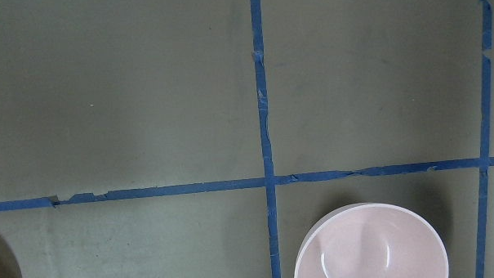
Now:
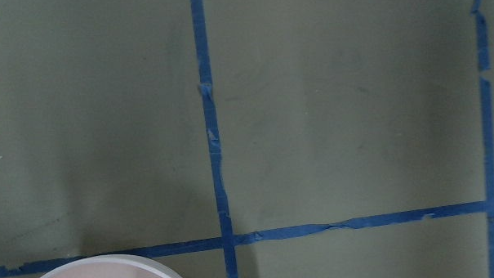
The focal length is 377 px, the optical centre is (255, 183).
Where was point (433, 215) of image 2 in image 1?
[436, 167]
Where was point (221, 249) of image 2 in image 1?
[264, 187]
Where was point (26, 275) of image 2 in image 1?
[109, 201]
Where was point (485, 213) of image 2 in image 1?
[478, 168]
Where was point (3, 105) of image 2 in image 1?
[96, 63]
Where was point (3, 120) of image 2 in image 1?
[96, 75]
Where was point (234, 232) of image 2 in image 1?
[275, 174]
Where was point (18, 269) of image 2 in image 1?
[103, 196]
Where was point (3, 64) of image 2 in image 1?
[97, 29]
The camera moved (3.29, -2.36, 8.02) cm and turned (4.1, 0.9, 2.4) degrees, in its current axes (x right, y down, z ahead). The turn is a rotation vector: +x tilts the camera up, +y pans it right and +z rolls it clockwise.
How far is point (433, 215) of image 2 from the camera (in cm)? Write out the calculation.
Same point in image 1: (436, 167)
Lens distortion: small
Without the rotation = (436, 167) rotated by (-4.1, -0.9, -2.4) degrees = (428, 187)
Parallax in y = 187 - 215 = -28 px
Pixels from centre = 187 - 183 = 4 px
Depth = (focal length * move down - pixels from centre * move ahead) / parallax = (377 * (-2.36) - 4 * 8.02) / (-28) = (-889.72 - 32.08) / (-28) = -921.8 / (-28) = 32.9 cm
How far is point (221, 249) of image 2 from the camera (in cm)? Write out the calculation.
Same point in image 1: (264, 187)
Lens distortion: small
Without the rotation = (264, 187) rotated by (-4.1, -0.9, -2.4) degrees = (259, 214)
Parallax in x = 259 - 221 = 38 px
Pixels from centre = 259 - 255 = 4 px
Depth = (focal length * move right - pixels from centre * move ahead) / parallax = (377 * 3.29 - 4 * 8.02) / 38 = (1240.33 - 32.08) / 38 = 1208.25 / 38 = 31.8 cm
